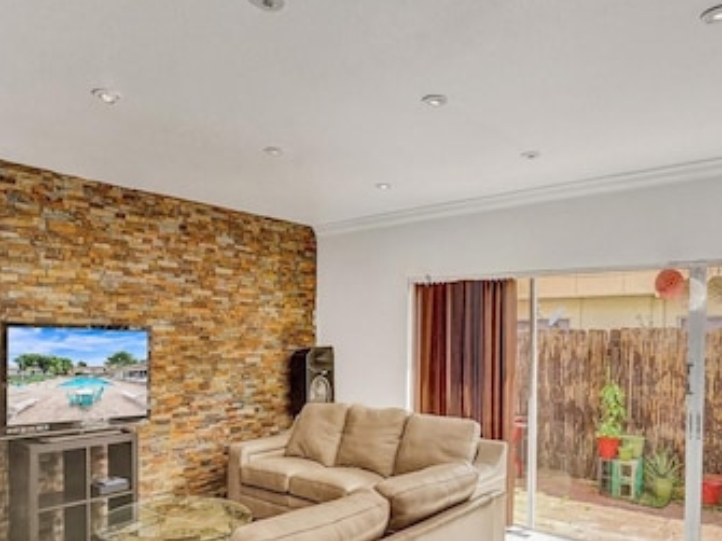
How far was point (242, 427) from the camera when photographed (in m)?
5.26

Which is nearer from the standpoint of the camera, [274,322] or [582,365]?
[582,365]

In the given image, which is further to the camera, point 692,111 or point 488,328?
point 488,328

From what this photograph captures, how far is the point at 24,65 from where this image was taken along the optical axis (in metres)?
2.53

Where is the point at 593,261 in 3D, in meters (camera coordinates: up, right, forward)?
(0.03, 1.71, 4.50)

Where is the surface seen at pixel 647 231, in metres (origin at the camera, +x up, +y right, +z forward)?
(0.24, 1.99, 4.30)

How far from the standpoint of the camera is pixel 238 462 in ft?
15.0

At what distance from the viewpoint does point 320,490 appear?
4003 mm

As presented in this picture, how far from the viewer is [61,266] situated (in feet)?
13.4

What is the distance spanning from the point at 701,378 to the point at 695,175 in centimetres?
135

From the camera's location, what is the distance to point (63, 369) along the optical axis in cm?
383

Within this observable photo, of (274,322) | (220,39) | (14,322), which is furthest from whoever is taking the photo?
(274,322)

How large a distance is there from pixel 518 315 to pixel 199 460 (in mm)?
2950

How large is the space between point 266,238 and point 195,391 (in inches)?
64.0

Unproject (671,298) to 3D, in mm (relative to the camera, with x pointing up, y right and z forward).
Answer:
(-224, 2151, 4246)

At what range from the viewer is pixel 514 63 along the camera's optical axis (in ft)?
8.56

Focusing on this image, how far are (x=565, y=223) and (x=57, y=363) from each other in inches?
150

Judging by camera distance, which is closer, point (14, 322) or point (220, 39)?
point (220, 39)

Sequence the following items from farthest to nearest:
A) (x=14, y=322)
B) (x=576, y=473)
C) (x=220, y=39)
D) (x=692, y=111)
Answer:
(x=576, y=473) > (x=14, y=322) > (x=692, y=111) > (x=220, y=39)

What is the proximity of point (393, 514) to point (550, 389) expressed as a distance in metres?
2.92

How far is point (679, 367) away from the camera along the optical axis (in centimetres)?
418

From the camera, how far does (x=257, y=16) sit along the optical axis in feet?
7.18

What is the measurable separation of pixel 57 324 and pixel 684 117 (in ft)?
13.1
